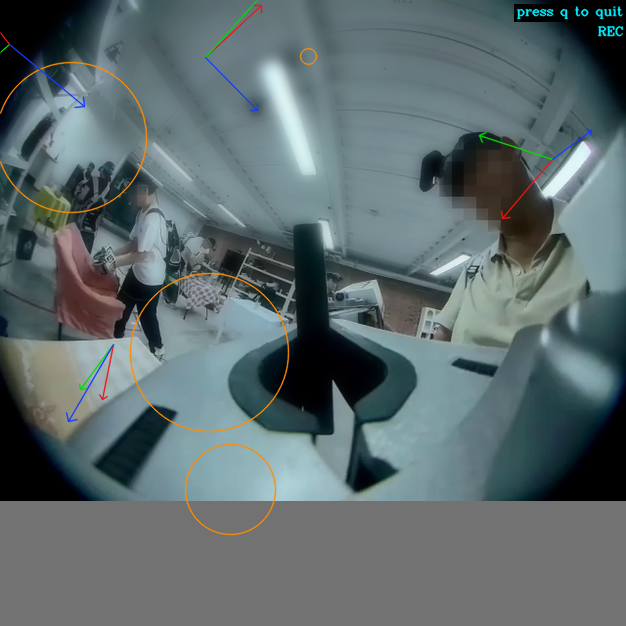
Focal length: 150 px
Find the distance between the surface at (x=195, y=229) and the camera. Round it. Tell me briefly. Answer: The depth is 506 centimetres.
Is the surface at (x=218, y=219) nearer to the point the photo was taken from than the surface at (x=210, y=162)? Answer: nope
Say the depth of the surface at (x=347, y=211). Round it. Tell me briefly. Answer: Roughly 271 centimetres from the viewpoint.
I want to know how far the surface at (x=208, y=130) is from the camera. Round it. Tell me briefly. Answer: Looks like 164 centimetres.
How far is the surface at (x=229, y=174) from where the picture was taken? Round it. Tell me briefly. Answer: The depth is 281 centimetres.
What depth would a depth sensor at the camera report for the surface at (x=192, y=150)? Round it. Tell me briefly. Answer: About 228 centimetres from the camera.
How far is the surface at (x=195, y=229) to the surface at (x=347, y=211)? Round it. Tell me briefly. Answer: Best guess: 596 centimetres.
